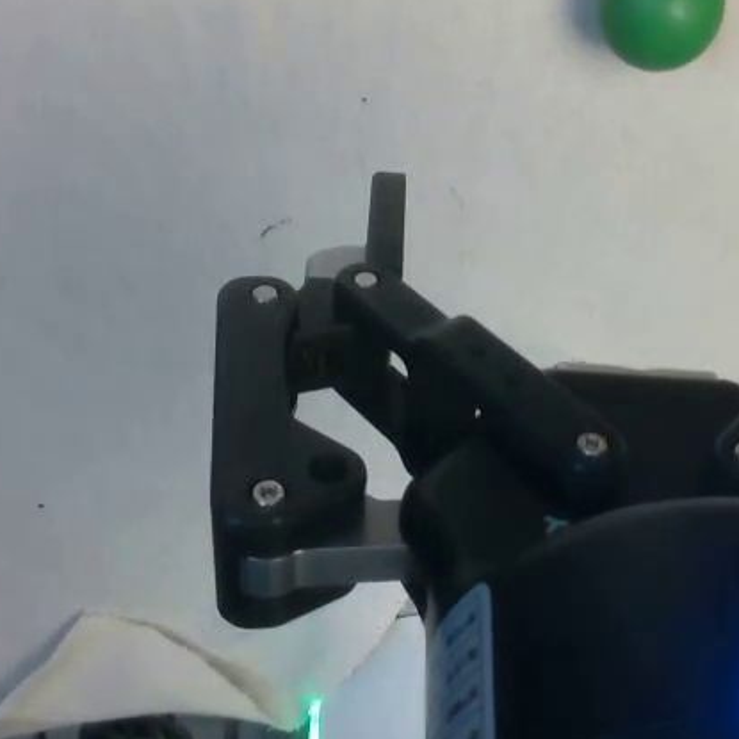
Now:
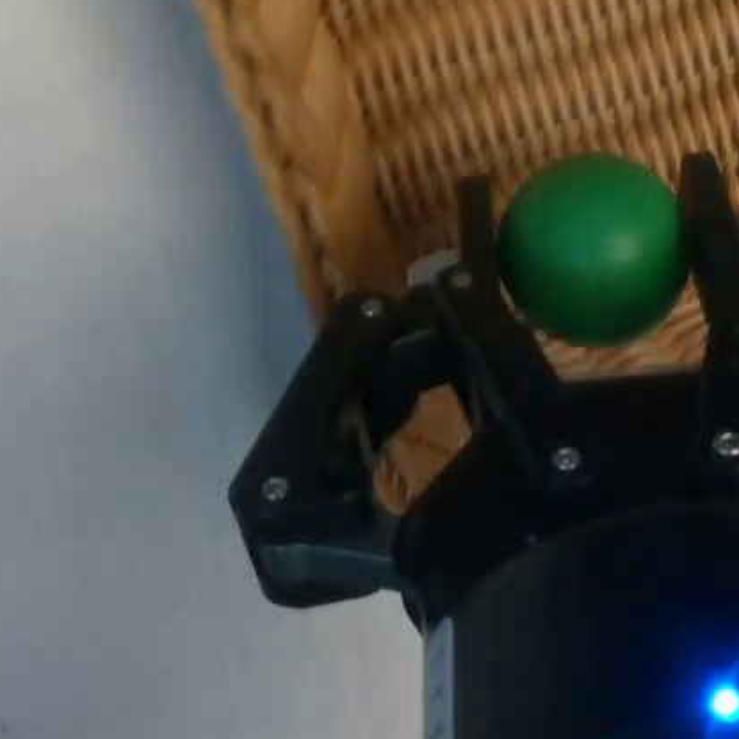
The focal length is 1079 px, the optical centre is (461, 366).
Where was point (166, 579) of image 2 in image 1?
out of view
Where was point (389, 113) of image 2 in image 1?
out of view
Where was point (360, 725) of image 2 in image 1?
out of view
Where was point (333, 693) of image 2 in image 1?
out of view
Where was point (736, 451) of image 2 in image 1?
moved
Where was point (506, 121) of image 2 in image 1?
out of view
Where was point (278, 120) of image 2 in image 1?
out of view
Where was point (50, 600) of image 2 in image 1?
out of view
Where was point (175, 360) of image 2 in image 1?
out of view
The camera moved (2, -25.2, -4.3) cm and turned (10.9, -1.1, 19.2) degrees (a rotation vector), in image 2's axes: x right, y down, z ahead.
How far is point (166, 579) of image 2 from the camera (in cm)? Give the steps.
Same point in image 1: out of view, so can't triangulate
Estimated depth: about 37.4 cm
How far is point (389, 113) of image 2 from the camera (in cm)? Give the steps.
Same point in image 1: out of view, so can't triangulate
Estimated depth: about 30.1 cm
